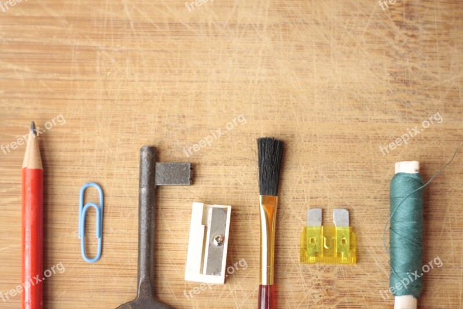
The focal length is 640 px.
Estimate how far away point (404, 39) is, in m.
0.222
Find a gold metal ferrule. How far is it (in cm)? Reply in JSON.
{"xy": [267, 237], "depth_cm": 21.2}
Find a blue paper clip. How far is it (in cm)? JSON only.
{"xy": [98, 221], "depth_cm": 21.7}
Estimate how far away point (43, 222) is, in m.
0.217
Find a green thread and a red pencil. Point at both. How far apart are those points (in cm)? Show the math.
Green thread: pixel (407, 232), depth ≈ 20.9 cm
Red pencil: pixel (31, 225), depth ≈ 21.3 cm
Difference in the image plane ≈ 12.4 cm
Depth difference = 21.3 - 20.9 = 0.4 cm
Straight-line distance = √(difference in the image plane² + depth difference²) = √(12.4² + 0.4²) = 12.4 cm
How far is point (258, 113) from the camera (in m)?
0.220
